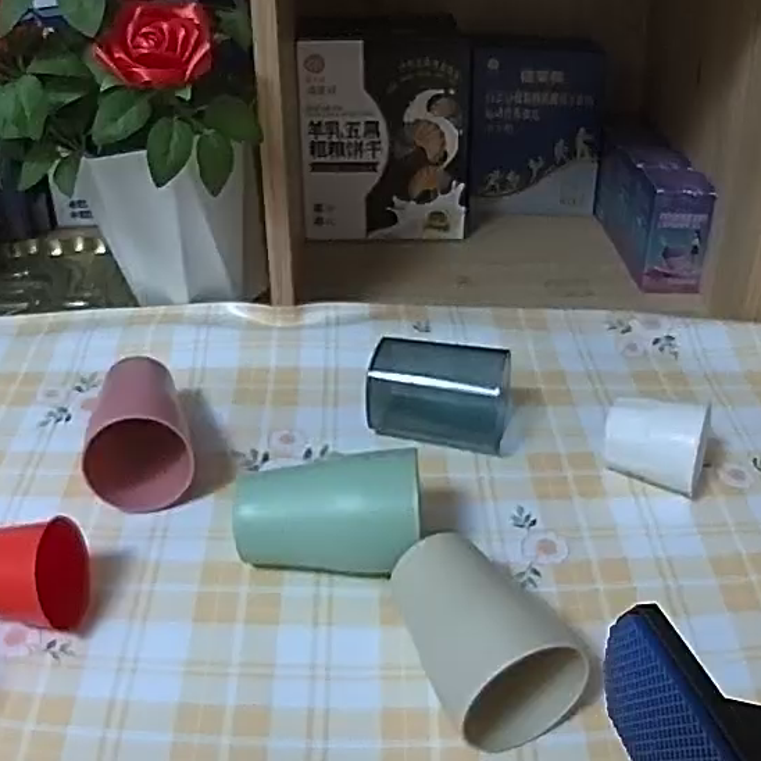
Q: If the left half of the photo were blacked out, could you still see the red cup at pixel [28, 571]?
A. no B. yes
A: A. no
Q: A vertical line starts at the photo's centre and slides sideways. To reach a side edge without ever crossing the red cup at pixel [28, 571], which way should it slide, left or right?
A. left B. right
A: B. right
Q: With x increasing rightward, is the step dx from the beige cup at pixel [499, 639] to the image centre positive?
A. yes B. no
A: B. no
